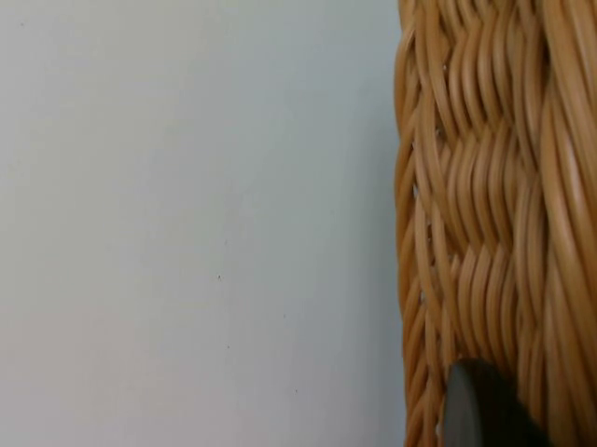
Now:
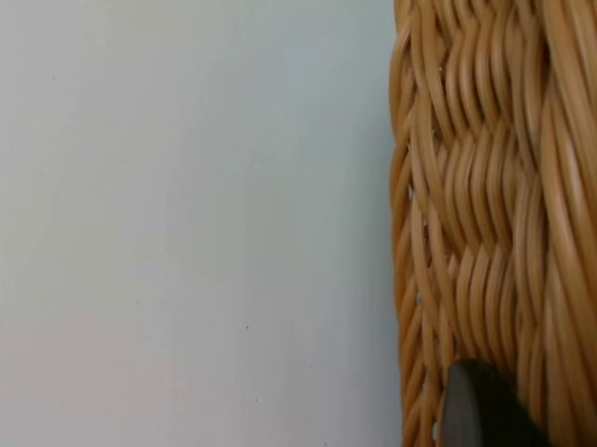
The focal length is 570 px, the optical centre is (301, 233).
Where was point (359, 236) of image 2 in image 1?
[331, 187]
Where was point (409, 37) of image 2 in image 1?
moved
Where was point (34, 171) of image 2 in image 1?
[0, 112]
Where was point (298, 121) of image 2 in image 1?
[270, 70]
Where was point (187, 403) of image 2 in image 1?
[156, 343]
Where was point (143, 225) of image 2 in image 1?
[110, 169]
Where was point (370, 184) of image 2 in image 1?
[344, 137]
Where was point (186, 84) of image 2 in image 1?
[154, 28]
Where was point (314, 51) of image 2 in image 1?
[288, 0]
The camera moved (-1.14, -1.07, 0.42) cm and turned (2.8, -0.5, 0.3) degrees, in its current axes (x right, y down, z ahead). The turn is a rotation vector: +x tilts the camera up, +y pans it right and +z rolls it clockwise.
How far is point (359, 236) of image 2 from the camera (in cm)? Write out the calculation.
In image 1: (331, 187)
Lens distortion: small
Corrected for the turn = (331, 187) rotated by (-2.8, 0.5, -0.3) degrees = (336, 215)
Shift in x = 336 - 359 = -23 px
Pixels from centre = 336 - 301 = 35 px
Depth = (focal length × move right - pixels from centre × move ahead) / shift = (570 × (-1.14) - 35 × 0.42) / (-23) = (-649.8 - 14.7) / (-23) = -664.5 / (-23) = 28.9 cm
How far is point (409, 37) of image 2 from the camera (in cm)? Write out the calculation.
In image 1: it moved, so can't triangulate
Depth by eye ≈ 13.9 cm
